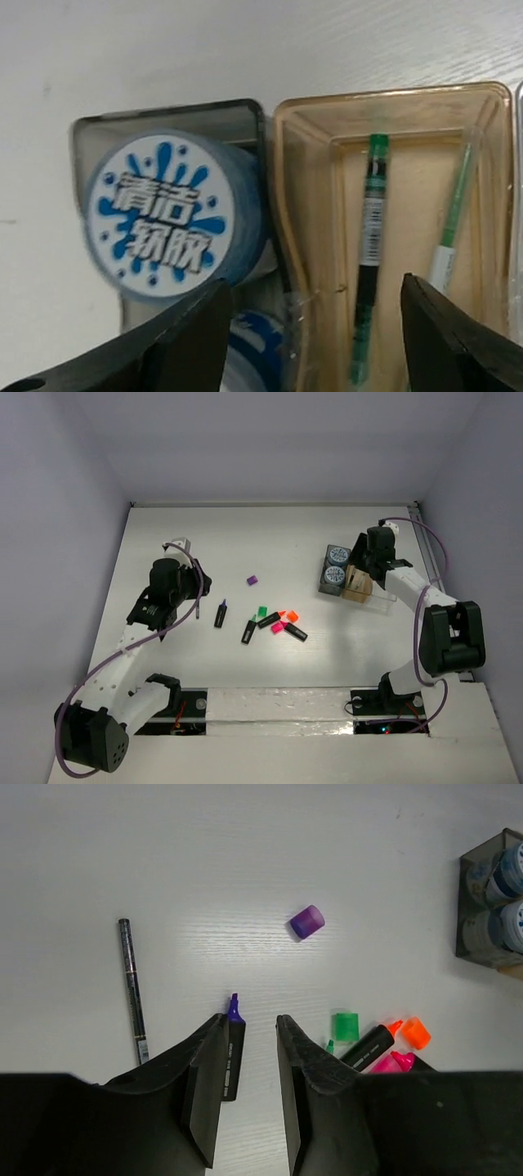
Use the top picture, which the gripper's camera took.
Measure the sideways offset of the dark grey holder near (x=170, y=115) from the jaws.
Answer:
left: 5.3 cm
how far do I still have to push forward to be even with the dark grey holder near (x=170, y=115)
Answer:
about 6.8 cm
